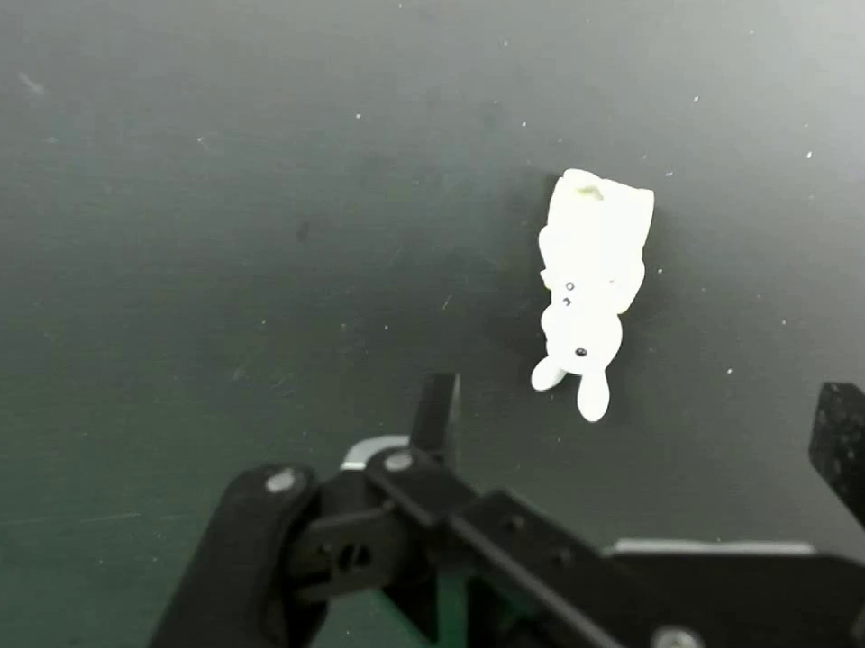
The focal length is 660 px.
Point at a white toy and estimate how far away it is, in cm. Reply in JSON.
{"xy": [594, 242], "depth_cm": 25.8}
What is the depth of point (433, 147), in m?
0.265
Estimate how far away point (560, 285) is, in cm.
26.3
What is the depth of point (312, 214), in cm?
27.6
